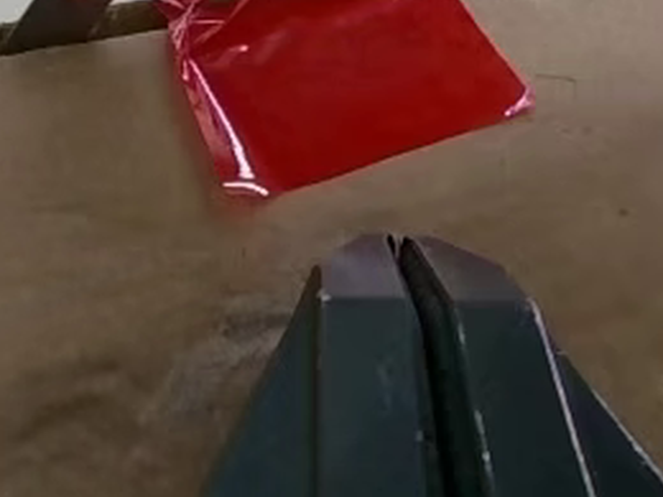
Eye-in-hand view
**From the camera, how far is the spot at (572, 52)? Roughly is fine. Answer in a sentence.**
From the viewpoint of this photo, the spot at (572, 52) is 144 mm away.

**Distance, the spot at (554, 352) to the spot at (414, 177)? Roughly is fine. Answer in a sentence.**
The segment joining the spot at (554, 352) and the spot at (414, 177) has a length of 53 mm.

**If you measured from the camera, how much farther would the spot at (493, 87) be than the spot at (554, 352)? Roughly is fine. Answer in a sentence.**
From the camera, the spot at (493, 87) is more distant than the spot at (554, 352) by 63 mm.

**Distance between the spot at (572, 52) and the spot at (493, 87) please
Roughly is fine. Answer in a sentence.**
The 3D distance between the spot at (572, 52) and the spot at (493, 87) comes to 16 mm.

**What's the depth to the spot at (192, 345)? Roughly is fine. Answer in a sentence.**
The scene depth at the spot at (192, 345) is 103 mm.

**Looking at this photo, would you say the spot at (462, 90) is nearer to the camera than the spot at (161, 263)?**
no

